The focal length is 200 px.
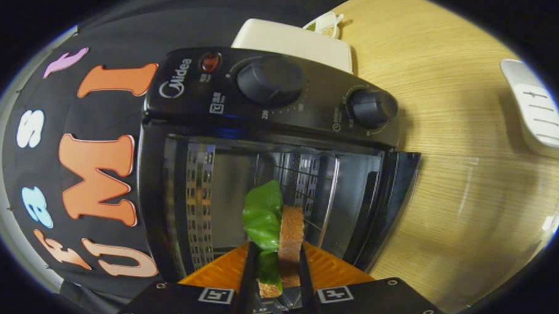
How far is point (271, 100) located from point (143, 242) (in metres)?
0.743

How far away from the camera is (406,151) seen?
159 mm

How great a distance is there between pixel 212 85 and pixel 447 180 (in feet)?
0.586

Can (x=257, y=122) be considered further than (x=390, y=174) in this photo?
No

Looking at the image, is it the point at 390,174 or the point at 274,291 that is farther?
the point at 390,174

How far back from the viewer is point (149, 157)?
0.097 meters

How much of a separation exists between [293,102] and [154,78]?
3.31 inches

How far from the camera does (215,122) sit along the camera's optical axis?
0.357ft

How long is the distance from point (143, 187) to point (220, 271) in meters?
0.070

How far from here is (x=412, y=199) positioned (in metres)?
0.145

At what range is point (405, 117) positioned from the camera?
0.162 metres

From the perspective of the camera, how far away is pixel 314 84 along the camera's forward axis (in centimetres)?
12.3

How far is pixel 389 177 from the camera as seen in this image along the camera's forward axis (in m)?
0.155

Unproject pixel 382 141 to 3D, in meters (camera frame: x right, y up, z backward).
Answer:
(0.083, 0.016, -0.149)

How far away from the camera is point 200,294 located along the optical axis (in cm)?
6.1

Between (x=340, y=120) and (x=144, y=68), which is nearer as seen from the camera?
(x=340, y=120)

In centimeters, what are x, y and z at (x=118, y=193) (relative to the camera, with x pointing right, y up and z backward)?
(-51.4, -11.8, -48.5)

